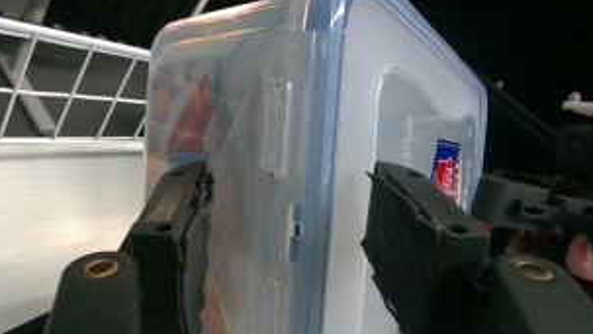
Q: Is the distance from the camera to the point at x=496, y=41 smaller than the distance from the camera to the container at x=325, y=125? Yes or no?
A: No
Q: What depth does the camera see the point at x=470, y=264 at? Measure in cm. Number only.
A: 7.5
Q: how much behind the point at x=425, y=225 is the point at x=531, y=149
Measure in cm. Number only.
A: 109.3
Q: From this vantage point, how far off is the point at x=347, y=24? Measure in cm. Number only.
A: 9.6
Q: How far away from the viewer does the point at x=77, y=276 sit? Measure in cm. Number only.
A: 6.1
